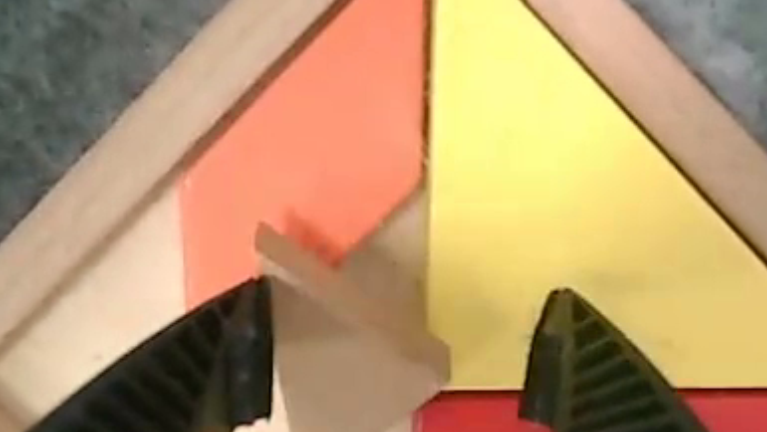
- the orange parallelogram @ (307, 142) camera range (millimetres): 133
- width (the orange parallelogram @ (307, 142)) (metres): 0.026
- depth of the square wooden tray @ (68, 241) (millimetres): 136
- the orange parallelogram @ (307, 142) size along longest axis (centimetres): 5.2
